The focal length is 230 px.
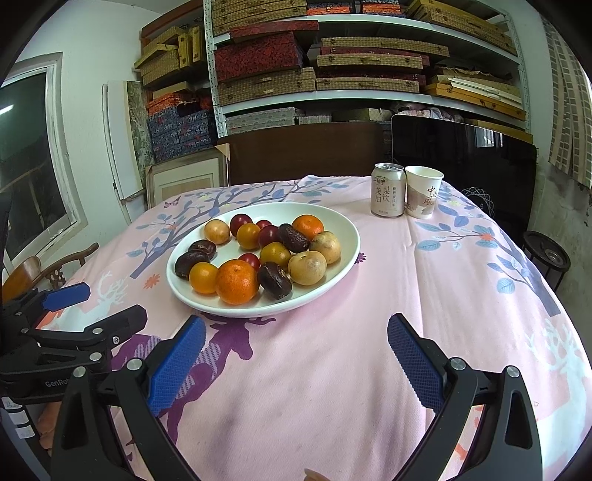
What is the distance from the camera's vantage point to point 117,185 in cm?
106.0

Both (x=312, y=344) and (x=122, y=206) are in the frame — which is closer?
(x=312, y=344)

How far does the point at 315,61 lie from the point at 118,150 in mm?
1283

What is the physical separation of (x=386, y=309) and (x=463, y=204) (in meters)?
0.351

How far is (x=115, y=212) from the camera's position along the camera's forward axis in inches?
42.34

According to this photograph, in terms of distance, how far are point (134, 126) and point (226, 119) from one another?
0.697 metres

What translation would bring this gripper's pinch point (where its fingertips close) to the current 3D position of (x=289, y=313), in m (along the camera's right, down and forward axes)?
(-0.009, 0.026, 0.100)

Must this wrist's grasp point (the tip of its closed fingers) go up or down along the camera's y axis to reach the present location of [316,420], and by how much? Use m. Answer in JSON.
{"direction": "down", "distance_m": 0.087}

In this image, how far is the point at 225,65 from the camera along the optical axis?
2.681 feet

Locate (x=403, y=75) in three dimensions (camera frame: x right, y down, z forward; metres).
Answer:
(0.561, -0.937, 0.832)

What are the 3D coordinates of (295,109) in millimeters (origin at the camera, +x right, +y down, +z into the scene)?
(-9, -770, 1053)

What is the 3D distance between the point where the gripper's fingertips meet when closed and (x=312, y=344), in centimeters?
8.1

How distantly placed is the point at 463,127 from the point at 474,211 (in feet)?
2.607

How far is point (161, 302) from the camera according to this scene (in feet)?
0.835

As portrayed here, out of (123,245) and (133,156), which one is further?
(133,156)

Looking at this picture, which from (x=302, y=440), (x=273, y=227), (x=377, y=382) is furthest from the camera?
(x=273, y=227)

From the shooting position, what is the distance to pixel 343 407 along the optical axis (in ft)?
0.460

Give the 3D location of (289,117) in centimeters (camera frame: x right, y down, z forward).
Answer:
(-4.1, -72.2, 106.3)

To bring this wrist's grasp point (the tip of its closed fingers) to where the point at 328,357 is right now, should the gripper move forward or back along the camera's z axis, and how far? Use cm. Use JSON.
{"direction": "forward", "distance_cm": 5.2}

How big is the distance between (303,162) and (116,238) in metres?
0.932

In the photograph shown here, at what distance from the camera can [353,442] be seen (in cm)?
11.4

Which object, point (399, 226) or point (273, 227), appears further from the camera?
point (399, 226)

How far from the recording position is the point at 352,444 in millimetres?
113

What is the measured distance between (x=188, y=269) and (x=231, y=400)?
0.532 feet

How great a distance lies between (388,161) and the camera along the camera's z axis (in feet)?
3.331

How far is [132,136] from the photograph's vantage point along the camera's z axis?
1076 mm

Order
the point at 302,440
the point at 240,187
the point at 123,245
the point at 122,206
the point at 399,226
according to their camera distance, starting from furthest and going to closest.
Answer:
the point at 122,206
the point at 240,187
the point at 123,245
the point at 399,226
the point at 302,440
